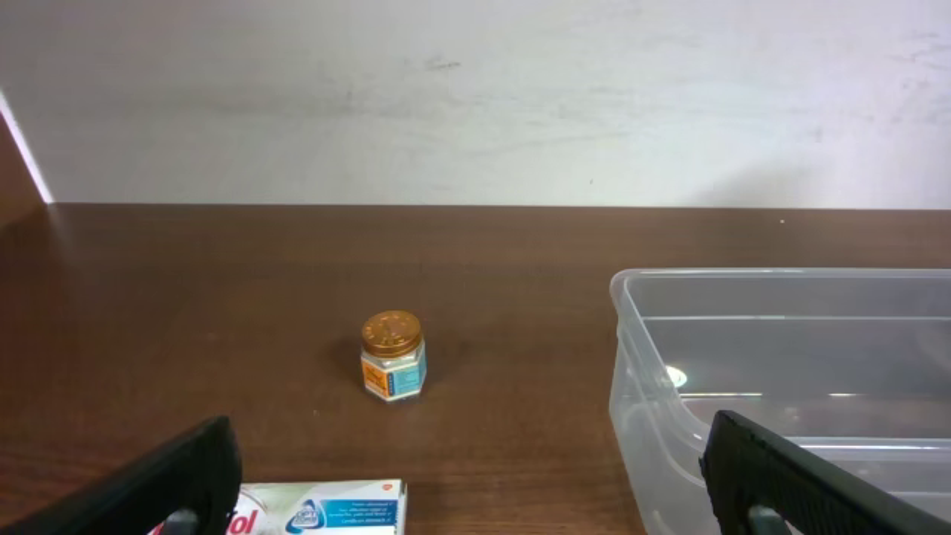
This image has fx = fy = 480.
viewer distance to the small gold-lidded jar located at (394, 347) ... 32 cm
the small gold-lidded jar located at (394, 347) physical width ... 4 cm
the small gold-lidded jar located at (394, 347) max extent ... 6 cm
